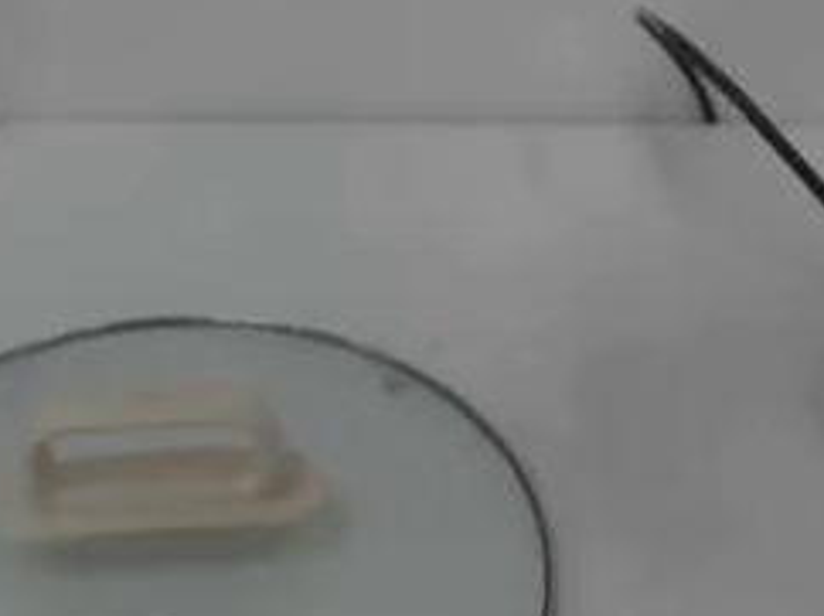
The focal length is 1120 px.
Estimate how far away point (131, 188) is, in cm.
62.0
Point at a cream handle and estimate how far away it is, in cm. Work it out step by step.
Pixel: (165, 478)
Edges: (24, 475), (303, 456)
Size in pixels = sqrt((303 - 24)^2 + (475 - 456)^2) = 280 px
Physical size: about 9.5 cm
Depth = focal length * physical size / size in pixels = 1120 * 9.5 / 280 = 38.0 cm
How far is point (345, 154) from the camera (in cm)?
65.7
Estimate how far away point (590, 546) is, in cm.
42.0
